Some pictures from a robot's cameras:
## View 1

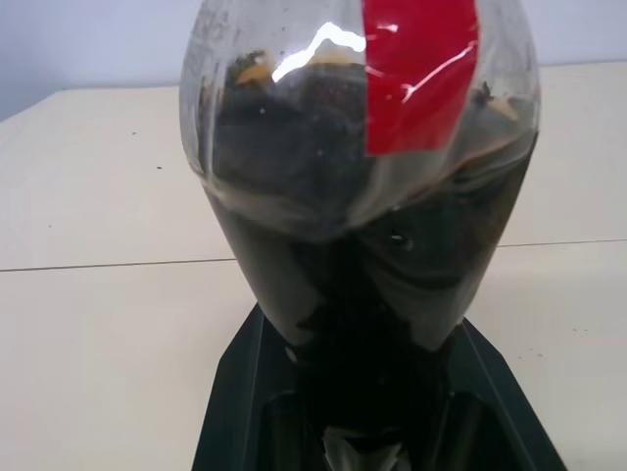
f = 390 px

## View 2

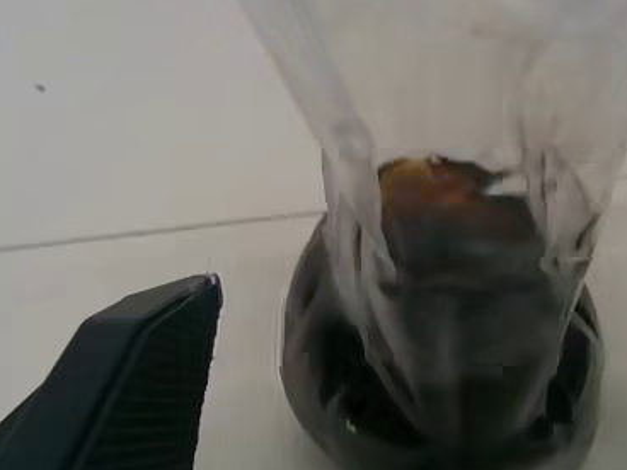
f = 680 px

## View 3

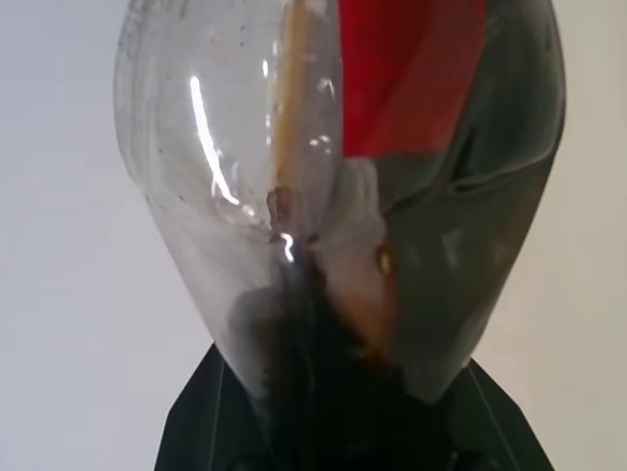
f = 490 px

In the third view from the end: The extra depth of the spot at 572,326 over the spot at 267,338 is 82 mm.
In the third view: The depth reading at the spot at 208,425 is 64 mm.
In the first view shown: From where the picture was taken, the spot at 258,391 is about 61 mm away.
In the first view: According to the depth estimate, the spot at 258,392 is 61 mm from the camera.
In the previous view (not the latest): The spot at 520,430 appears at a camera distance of 89 mm.
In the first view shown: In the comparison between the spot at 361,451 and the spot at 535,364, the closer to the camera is the spot at 361,451.
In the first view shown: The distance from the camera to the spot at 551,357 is 142 mm.
